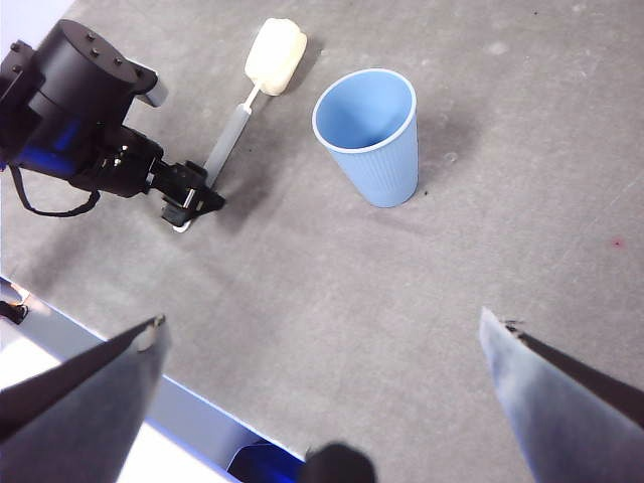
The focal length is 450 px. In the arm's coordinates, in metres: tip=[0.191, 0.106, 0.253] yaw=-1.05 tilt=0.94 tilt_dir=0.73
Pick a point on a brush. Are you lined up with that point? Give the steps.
Brush: at (237, 120)
Going straight down, the gripper lands at: (418, 440)
Offset right in the picture ≈ -0.173 m
Offset up in the picture ≈ 0.344 m
Picture right, in the arm's axes = (cos(yaw), sin(yaw)) = (cos(-1.05), sin(-1.05)) = (0.498, -0.867)
Picture up, in the arm's axes = (-sin(yaw), cos(yaw)) = (0.867, 0.498)
Move = offset right * picture right + offset up * picture up = -0.173 * (0.498, -0.867) + 0.344 * (0.867, 0.498) = (0.212, 0.321) m
New position = tip + move = (0.191, 0.106) + (0.212, 0.321) = (0.403, 0.427) m
Length of the move = sqrt(0.212^2 + 0.321^2) = 0.385 m
Lined up (within 0.02 m)? 0.385 >= 0.02, so no
